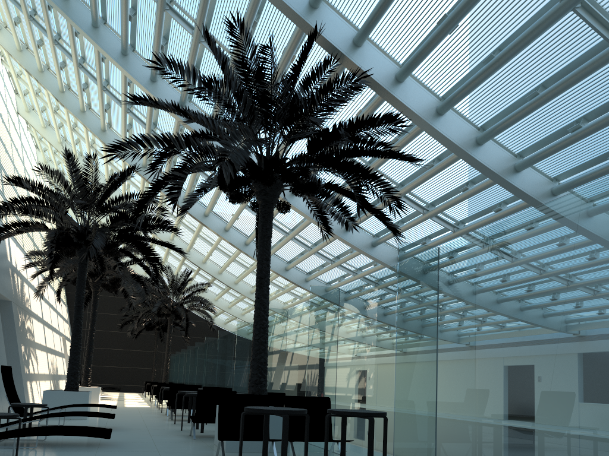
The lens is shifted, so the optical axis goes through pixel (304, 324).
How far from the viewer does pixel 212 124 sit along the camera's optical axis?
8.32 meters

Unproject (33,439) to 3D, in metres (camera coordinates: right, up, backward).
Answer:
(-4.15, -1.77, -7.93)

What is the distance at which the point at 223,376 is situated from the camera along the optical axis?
53.3 ft

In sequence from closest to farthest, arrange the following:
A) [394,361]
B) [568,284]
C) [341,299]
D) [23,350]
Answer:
[568,284], [394,361], [341,299], [23,350]

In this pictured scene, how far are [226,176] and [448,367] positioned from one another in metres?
3.83

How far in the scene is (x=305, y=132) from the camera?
811 centimetres

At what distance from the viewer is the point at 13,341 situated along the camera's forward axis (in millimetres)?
15839

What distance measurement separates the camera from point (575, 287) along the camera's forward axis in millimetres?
3998

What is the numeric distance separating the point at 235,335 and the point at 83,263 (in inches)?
199

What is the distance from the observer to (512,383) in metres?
4.56

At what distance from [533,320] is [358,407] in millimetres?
3522

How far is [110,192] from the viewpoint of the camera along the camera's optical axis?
1329cm

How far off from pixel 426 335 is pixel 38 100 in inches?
901

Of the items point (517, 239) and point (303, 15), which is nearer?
point (517, 239)

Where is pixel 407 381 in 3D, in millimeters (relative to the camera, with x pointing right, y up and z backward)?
(1095, -611, -5536)

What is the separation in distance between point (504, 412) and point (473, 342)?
0.79 m

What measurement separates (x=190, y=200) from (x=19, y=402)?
16.9 feet

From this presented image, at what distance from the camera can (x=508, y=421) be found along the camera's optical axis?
456 centimetres

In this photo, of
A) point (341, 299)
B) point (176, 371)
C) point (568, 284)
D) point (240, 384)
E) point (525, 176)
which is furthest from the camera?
point (176, 371)

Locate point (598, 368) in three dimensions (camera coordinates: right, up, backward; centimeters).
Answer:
(212, -32, -374)

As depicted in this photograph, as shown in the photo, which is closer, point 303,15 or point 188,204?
point 303,15

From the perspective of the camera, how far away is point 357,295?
781 centimetres
